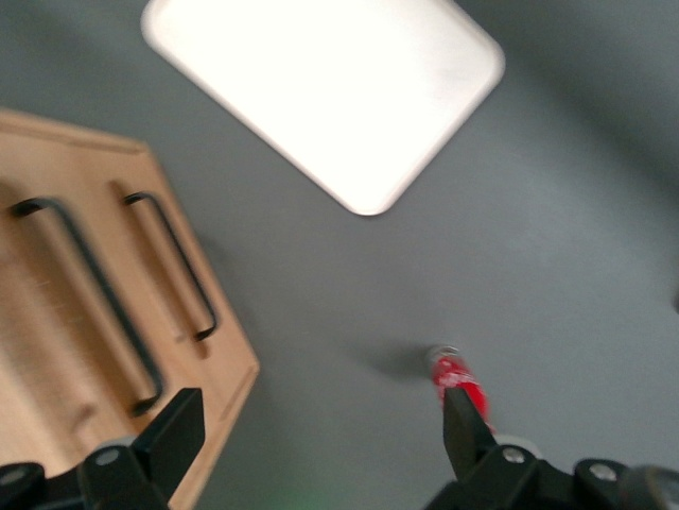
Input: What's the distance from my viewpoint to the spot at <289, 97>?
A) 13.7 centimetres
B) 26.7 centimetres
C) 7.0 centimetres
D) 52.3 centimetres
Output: D)
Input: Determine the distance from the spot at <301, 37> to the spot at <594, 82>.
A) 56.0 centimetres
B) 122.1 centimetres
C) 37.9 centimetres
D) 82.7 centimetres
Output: C)
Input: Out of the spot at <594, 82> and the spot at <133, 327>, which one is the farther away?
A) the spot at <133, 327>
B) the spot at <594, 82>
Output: B)
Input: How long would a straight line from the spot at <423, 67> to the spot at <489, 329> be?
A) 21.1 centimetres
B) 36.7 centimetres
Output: B)
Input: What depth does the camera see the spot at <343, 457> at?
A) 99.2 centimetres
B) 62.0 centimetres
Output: B)
